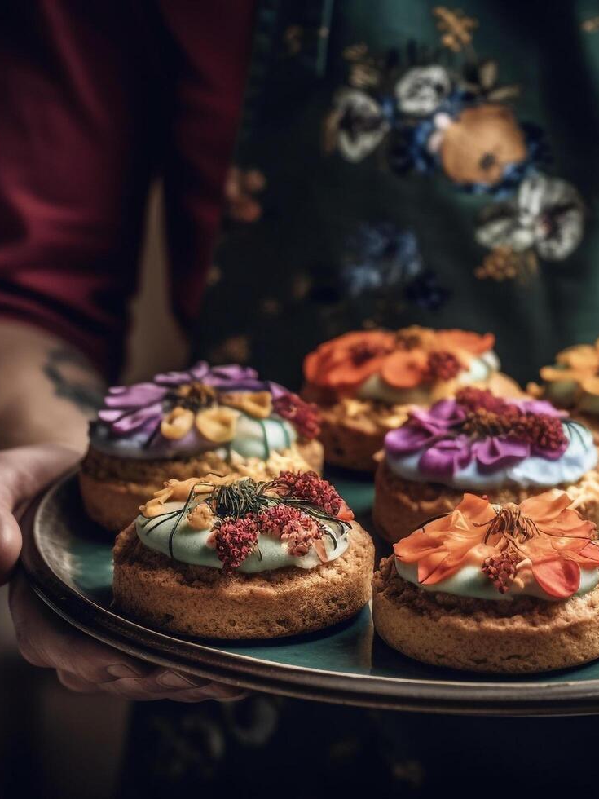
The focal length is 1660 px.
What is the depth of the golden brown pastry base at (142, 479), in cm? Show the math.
Opposite edges: (77, 478), (321, 472)
Actual span ≈ 9.3 cm
Span in pixels = √((321 - 77)² + (478 - 472)²) = 244 px
Distance from the camera = focal length · actual span / span in pixels = 1660 · 9.3 / 244 = 63.3 cm
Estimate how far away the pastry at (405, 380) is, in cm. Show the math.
Opposite edges: (321, 425), (494, 338)
Actual span ≈ 8.3 cm
Span in pixels = √((494 - 321)² + (425 - 338)²) = 194 px
Distance from the camera = focal length · actual span / span in pixels = 1660 · 8.3 / 194 = 71.0 cm
